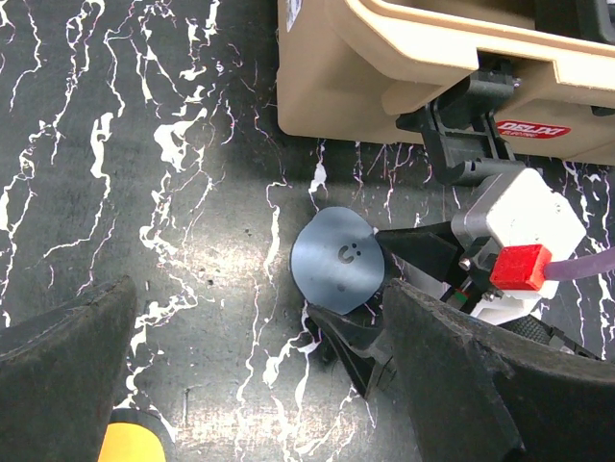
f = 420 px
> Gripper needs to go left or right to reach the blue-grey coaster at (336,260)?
right
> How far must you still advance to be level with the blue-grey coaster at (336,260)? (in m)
0.124
